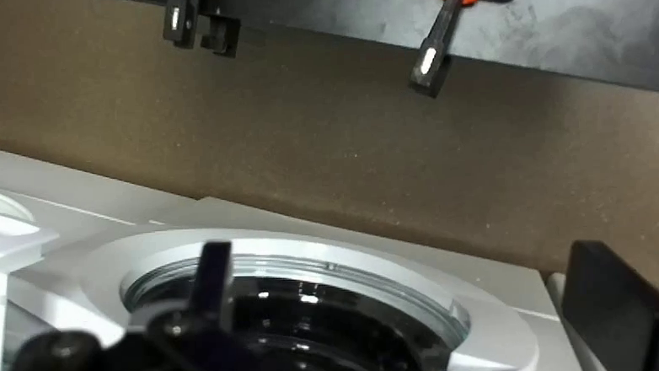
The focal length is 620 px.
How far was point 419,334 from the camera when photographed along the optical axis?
2.682 ft

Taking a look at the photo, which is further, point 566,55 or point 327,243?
point 327,243

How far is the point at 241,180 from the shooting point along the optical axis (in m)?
1.33

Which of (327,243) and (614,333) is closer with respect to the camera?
(614,333)

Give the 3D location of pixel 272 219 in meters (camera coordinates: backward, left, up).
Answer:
(-1.246, 0.117, -0.069)

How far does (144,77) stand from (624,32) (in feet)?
3.55

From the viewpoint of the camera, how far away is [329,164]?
128.4 centimetres

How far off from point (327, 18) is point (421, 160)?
2.519 feet

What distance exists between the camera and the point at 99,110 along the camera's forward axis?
1.38 m

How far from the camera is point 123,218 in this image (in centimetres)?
108.7

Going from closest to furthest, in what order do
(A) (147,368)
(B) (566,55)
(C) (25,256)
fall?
(A) (147,368) → (B) (566,55) → (C) (25,256)

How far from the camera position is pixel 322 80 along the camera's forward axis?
1.26 meters

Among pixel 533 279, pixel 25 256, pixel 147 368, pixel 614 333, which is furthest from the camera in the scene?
pixel 533 279

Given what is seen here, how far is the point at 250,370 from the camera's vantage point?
94mm

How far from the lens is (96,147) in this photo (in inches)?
54.93

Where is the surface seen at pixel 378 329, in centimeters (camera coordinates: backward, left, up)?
(-84.8, -6.6, -19.6)

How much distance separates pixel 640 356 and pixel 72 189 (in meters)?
1.23

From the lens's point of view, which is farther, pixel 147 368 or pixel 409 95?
pixel 409 95

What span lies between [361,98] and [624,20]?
0.80 meters

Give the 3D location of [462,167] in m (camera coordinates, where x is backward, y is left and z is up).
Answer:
(-1.233, -0.257, 0.035)

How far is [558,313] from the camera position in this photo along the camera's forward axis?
1014 mm

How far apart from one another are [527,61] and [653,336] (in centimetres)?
38.3

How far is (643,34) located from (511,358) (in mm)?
338
